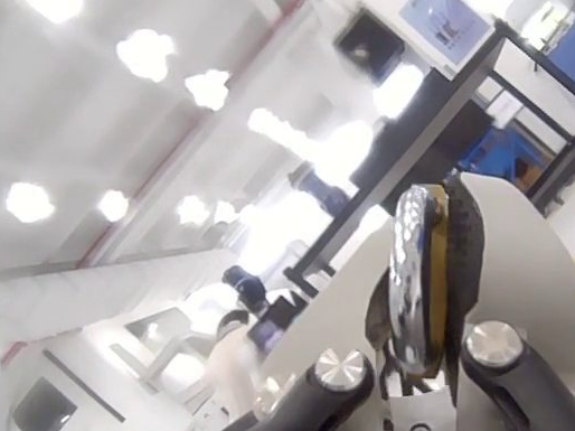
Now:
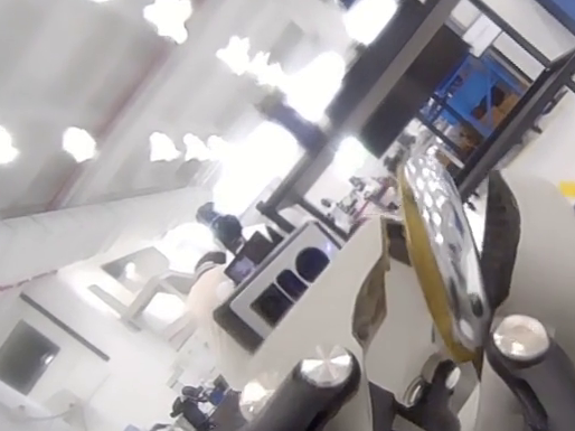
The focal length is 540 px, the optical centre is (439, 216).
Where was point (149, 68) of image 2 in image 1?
[185, 135]
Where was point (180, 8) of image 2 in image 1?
[219, 80]
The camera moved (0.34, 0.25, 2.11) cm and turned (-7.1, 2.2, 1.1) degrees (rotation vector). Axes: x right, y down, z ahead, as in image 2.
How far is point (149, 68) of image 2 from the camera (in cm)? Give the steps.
In image 1: (185, 135)
Lens distortion: small
Corrected for the turn = (185, 135) rotated by (7.1, -2.2, -1.1) degrees = (150, 68)
Disparity in x = 150 - 149 = 1 px, too small to triangulate
Depth ≈ 536.3 cm
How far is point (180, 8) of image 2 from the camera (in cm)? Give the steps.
In image 1: (219, 80)
Lens distortion: small
Corrected for the turn = (219, 80) rotated by (7.1, -2.2, -1.1) degrees = (182, 8)
Disparity in x = 182 - 180 = 2 px, too small to triangulate
Depth ≈ 508.0 cm
